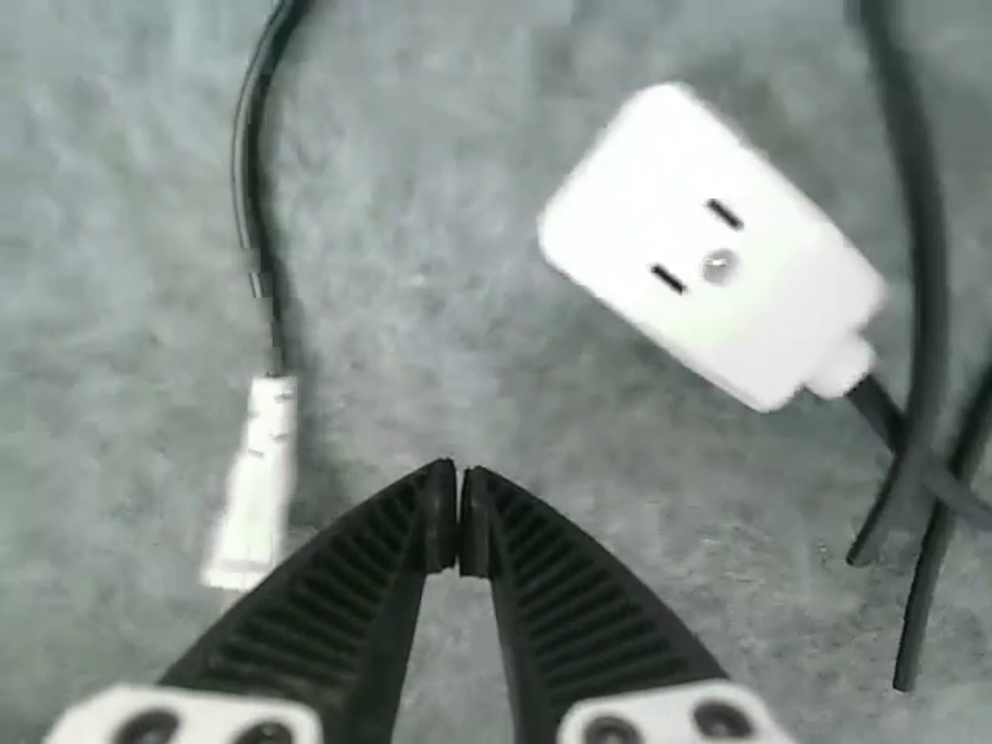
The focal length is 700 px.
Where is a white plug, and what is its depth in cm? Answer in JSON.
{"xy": [673, 223], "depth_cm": 10.3}
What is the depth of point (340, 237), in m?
0.123
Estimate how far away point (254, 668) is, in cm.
8.0
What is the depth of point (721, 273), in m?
0.106
